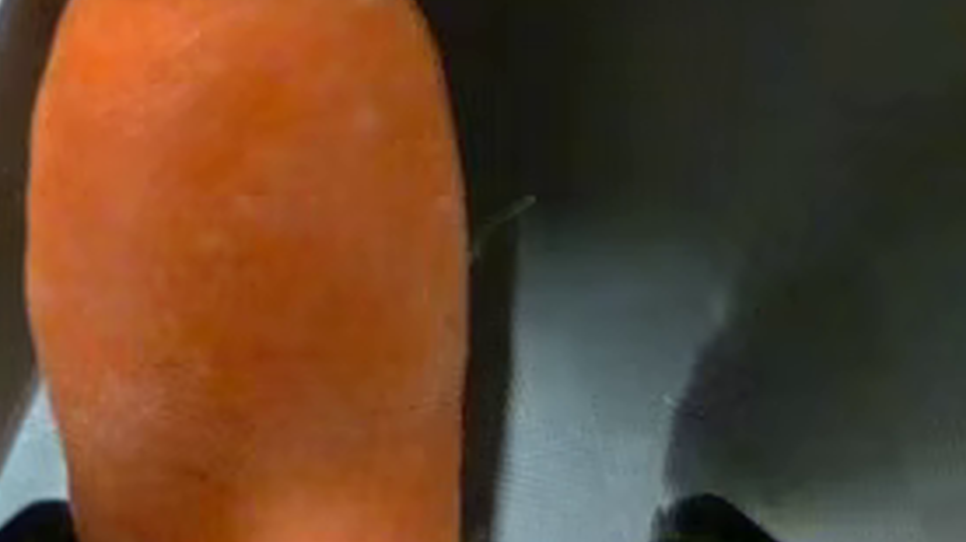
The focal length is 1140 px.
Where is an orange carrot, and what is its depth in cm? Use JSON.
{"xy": [246, 236], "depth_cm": 7.0}
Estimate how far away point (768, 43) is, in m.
0.088
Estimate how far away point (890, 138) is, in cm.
8.9
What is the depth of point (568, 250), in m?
0.096
